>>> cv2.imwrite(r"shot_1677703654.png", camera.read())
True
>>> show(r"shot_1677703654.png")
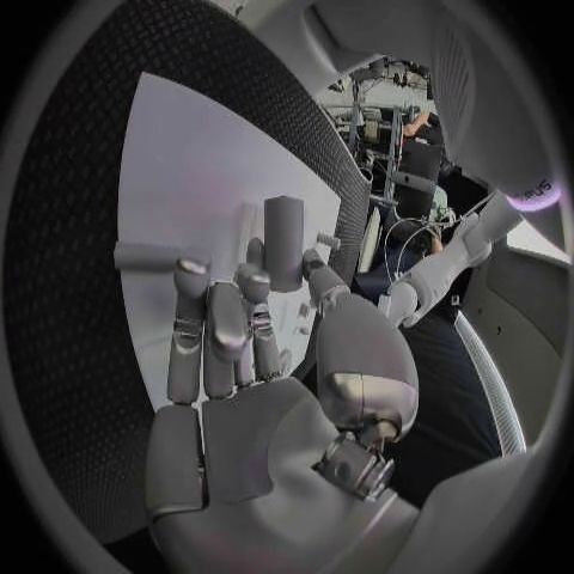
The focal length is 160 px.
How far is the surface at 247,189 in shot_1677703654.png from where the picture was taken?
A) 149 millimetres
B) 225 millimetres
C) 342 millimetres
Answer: A
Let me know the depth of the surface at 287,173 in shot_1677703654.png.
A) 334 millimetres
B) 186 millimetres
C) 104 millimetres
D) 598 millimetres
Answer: B
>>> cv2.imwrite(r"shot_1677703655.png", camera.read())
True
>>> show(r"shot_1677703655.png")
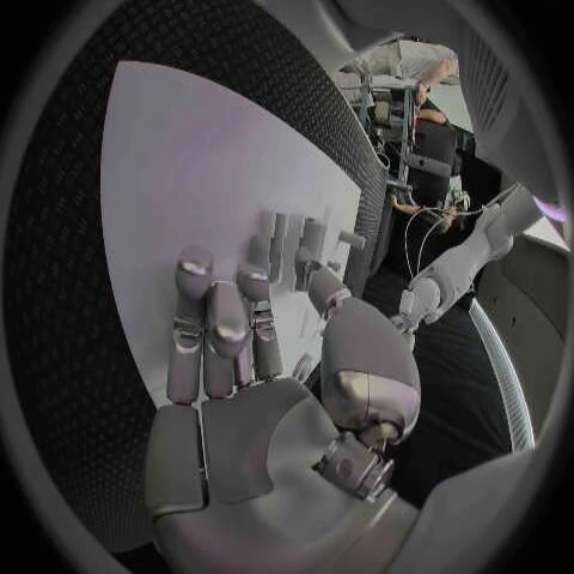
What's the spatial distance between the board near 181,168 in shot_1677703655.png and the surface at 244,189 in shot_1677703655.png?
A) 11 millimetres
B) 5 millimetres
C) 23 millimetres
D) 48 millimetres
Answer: D
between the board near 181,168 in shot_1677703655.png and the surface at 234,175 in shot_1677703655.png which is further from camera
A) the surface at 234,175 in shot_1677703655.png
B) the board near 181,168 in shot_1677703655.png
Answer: A
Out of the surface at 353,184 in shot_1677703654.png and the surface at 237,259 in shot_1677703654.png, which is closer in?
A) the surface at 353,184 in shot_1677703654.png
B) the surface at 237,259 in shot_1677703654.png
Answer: B
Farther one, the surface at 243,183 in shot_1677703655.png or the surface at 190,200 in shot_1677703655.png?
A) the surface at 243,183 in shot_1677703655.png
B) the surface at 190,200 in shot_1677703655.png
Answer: A
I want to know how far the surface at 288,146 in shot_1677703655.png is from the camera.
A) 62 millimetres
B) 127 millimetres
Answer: B
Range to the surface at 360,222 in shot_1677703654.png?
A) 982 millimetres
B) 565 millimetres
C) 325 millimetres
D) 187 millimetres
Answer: B
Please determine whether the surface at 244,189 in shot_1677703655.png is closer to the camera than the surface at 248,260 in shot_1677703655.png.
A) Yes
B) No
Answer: A
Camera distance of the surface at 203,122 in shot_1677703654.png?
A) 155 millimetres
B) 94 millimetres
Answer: B
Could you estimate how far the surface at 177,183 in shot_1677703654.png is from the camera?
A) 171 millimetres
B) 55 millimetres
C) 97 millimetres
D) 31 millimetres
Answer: C
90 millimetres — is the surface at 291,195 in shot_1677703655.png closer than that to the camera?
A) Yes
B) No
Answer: B
